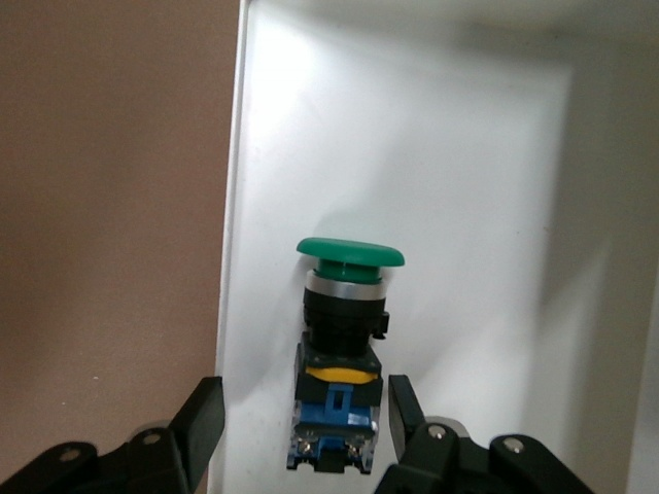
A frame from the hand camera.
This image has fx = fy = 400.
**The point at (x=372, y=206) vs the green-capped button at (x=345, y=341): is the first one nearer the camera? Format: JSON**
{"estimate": false}

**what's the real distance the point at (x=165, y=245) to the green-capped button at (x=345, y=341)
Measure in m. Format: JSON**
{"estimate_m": 0.149}

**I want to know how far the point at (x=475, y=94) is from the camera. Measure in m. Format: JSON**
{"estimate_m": 0.167}

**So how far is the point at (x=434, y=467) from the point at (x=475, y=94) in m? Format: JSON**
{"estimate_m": 0.142}

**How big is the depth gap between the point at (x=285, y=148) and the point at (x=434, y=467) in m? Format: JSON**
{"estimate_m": 0.069}

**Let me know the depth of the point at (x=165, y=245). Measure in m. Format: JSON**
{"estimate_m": 0.238}

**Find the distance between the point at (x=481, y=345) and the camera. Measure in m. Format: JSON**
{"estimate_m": 0.176}

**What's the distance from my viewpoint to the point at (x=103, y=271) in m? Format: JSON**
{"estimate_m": 0.236}

